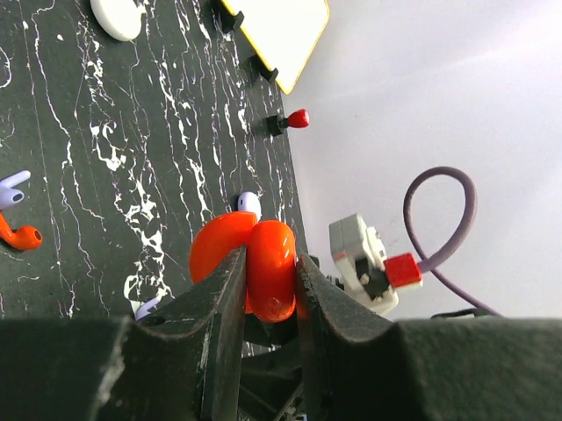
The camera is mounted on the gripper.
What's the depth to the red clamshell case at column 220, row 246, in cm? Digits only.
14.6

Distance of the spot at pixel column 261, row 357 from camera < 50 centimetres? True or false?
True.

Tell me how far into the scene the spot at pixel column 367, row 223 sits, measured from the camera. I need it in cm. Digits only.
77.5

Which has the lower depth value, the spot at pixel column 226, row 233 or the spot at pixel column 104, row 17?
spot at pixel column 226, row 233

How far apart, point to point, are the spot at pixel column 543, row 80 and the red clamshell case at column 220, row 246, in cm? Digits only.
77.0

From this vantage point, how far off is the spot at pixel column 248, row 148, in cm? Digits only.
57.1

